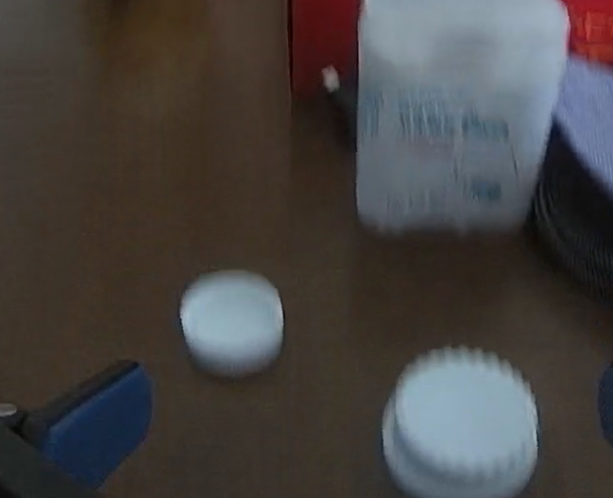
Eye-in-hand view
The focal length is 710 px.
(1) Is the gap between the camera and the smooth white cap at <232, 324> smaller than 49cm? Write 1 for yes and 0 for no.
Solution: 1
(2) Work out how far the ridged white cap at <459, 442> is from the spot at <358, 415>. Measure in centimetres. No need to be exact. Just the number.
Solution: 4
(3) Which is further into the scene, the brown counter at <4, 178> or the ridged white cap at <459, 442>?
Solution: brown counter
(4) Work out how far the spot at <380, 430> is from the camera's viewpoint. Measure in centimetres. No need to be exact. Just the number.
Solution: 19
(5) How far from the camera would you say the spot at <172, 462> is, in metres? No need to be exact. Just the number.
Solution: 0.18
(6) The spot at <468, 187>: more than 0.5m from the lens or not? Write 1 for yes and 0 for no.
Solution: 0
